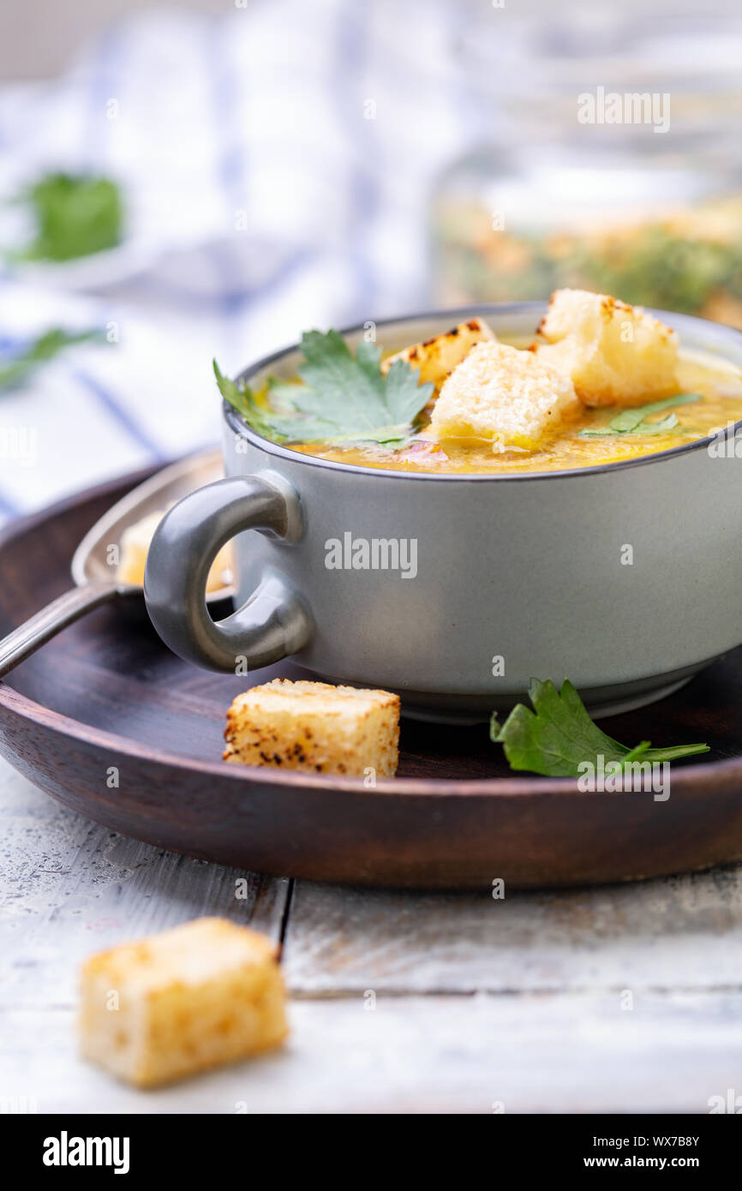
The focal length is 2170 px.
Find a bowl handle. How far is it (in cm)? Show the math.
Pixel: (192, 567)
Endpoints: (223, 669), (230, 476)
Apparent span = √((230 − 223)² + (669 − 476)²) = 193 px
Physical span ≈ 3.5 cm
Depth = focal length × physical span ÷ apparent span = 2170 × 3.5 ÷ 193 = 39.4 cm
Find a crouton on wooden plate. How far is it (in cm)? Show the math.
Pixel: (314, 727)
Endpoints: (226, 723), (397, 733)
Apparent span = √((397 − 226)² + (733 − 723)²) = 171 px
Physical span ≈ 3.1 cm
Depth = focal length × physical span ÷ apparent span = 2170 × 3.1 ÷ 171 = 39.3 cm
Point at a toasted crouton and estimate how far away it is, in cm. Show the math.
Pixel: (181, 1002)
Endpoints: (81, 1028), (278, 976)
Apparent span = √((278 − 81)² + (1028 − 976)²) = 204 px
Physical span ≈ 3.2 cm
Depth = focal length × physical span ÷ apparent span = 2170 × 3.2 ÷ 204 = 34.0 cm
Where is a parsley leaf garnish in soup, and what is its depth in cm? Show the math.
Pixel: (333, 396)
Endpoints: (226, 397), (431, 393)
Apparent span = √((431 − 226)² + (397 − 393)²) = 205 px
Physical span ≈ 4.1 cm
Depth = focal length × physical span ÷ apparent span = 2170 × 4.1 ÷ 205 = 43.4 cm
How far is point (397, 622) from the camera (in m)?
0.40
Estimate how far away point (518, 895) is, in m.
0.38
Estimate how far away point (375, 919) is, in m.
0.38
